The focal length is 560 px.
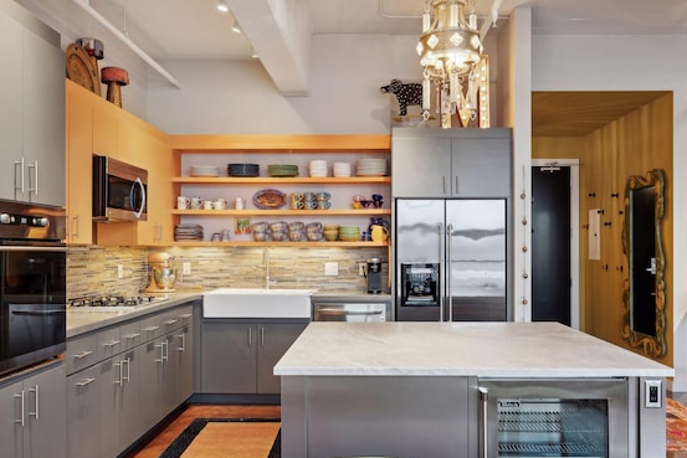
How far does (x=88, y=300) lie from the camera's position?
4.07m

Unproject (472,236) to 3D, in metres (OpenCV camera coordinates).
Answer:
(1.10, 0.06, 4.75)

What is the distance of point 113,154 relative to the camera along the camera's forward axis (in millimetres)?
4053

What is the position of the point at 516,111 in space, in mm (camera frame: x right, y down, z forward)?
(1461, -997, 4749)

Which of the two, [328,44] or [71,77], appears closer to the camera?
[71,77]

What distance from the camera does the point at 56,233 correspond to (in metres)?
2.70

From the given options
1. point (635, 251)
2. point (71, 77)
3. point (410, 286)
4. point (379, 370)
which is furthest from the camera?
point (635, 251)

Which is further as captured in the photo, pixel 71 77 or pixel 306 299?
pixel 306 299

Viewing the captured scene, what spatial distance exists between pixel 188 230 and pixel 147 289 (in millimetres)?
654

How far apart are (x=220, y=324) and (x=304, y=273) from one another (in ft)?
3.35

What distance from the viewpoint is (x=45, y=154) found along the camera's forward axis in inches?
104

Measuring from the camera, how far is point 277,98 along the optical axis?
5541 mm

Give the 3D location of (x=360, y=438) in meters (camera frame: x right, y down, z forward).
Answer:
(0.07, 0.82, 2.17)

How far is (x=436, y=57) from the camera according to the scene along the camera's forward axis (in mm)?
2315

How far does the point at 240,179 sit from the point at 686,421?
4.21 m

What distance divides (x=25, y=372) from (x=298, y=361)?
122 cm

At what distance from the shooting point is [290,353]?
92.2 inches

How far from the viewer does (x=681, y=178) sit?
514cm

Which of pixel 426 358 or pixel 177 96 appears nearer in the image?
pixel 426 358

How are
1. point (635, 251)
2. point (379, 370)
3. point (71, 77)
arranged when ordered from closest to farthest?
1. point (379, 370)
2. point (71, 77)
3. point (635, 251)

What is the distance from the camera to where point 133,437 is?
3.64 m

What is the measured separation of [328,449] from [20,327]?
140 cm

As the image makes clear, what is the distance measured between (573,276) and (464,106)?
542 centimetres
